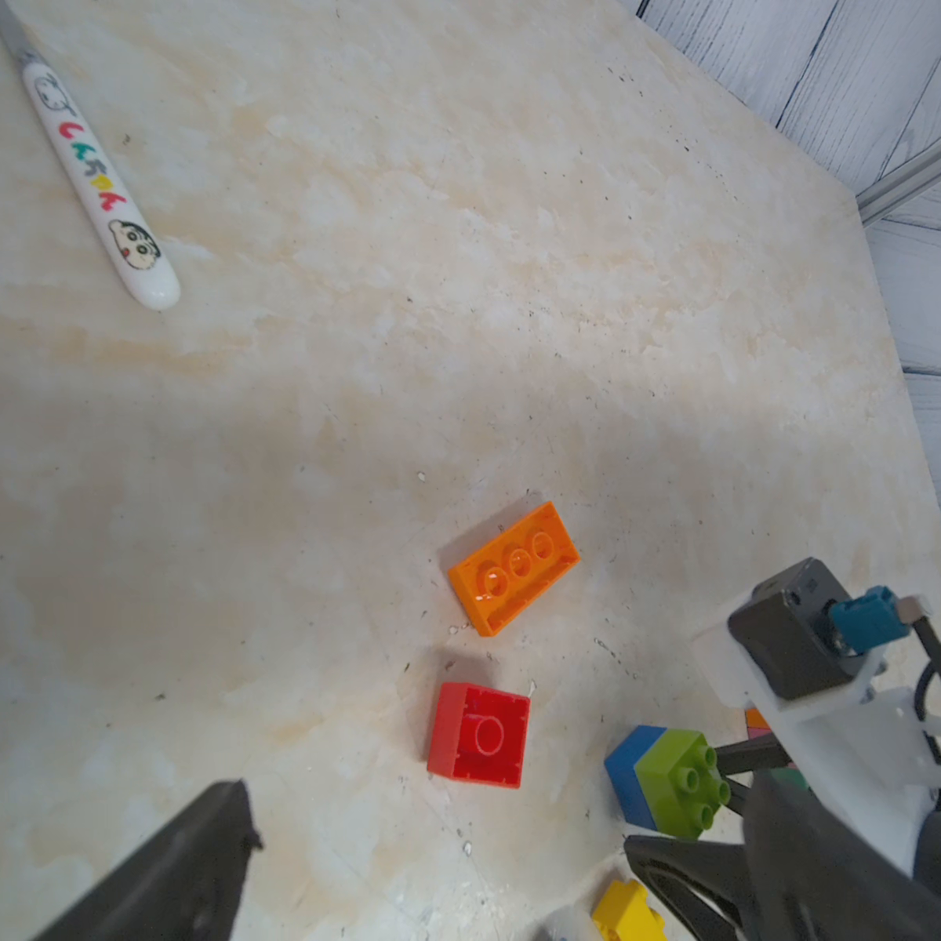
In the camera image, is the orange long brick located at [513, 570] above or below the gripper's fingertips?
The orange long brick located at [513, 570] appears above the gripper's fingertips in the camera image.
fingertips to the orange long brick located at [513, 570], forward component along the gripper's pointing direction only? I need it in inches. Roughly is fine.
Approx. 5 in.
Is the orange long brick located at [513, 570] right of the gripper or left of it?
right
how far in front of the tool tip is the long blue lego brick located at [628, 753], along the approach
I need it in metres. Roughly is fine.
The long blue lego brick located at [628, 753] is 0.11 m ahead.
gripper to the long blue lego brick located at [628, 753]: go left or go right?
Easy: right.
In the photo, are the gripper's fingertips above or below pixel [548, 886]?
The gripper's fingertips appear above pixel [548, 886] in the photo.
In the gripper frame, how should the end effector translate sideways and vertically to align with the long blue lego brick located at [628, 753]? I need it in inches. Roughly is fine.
The in-plane displacement from the gripper axis to the long blue lego brick located at [628, 753] amounts to 3 in right and 5 in down.
